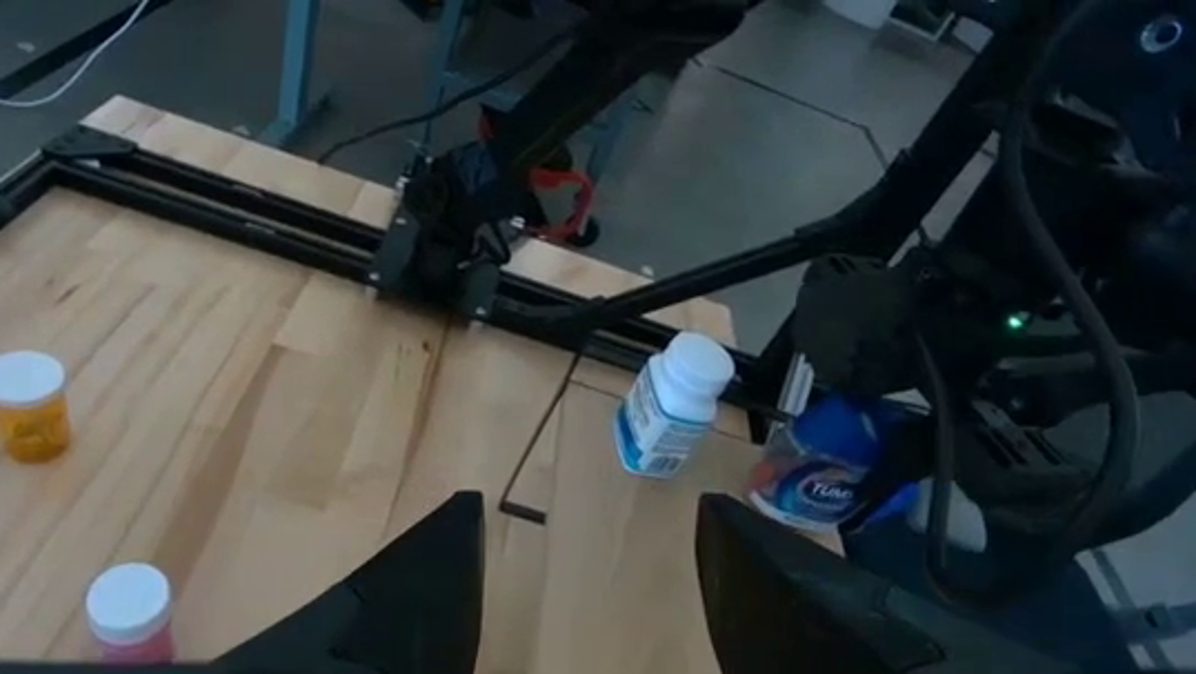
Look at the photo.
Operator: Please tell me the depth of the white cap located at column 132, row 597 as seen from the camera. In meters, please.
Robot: It's 0.37 m away.
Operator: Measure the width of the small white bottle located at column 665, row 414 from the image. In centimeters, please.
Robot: I'd estimate 5 cm.
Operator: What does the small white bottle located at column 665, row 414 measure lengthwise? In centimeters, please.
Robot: I'd put the small white bottle located at column 665, row 414 at 9 cm.
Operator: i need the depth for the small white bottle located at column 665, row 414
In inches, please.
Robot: Roughly 16 in.
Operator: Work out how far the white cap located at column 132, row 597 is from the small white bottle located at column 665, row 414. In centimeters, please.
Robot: Roughly 30 cm.
